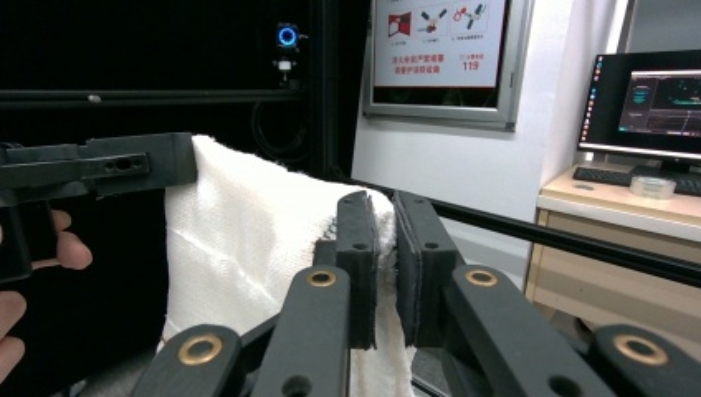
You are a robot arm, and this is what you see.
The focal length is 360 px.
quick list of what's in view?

A white cloth, black grippers, part of a hand, a framed wall poster, a desk with a monitor and keyboard, and a camera-like device with a blue ring light.

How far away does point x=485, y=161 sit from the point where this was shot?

~1.24 metres

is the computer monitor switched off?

No, its screen is on.

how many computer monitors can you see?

Just one.

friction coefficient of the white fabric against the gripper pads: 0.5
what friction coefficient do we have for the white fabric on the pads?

0.5

